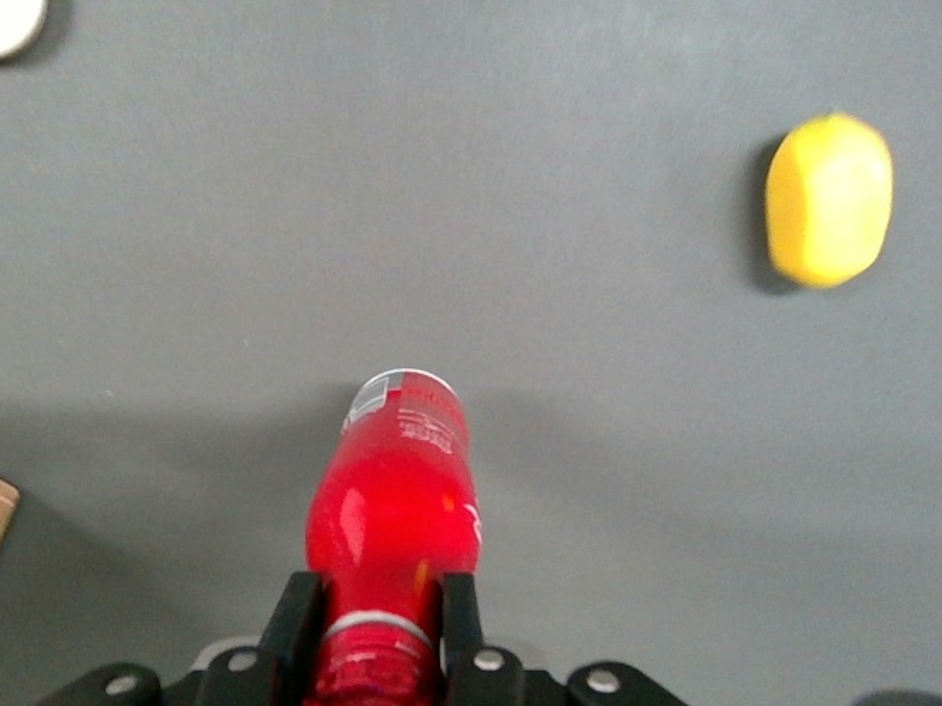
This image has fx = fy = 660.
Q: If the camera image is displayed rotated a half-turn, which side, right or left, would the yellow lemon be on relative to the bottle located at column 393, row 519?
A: left
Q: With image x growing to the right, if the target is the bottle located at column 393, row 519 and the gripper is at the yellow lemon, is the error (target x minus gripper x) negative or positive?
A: negative
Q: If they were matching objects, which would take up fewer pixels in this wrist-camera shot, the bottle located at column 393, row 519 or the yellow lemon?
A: the yellow lemon
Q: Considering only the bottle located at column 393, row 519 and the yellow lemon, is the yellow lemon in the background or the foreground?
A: the background
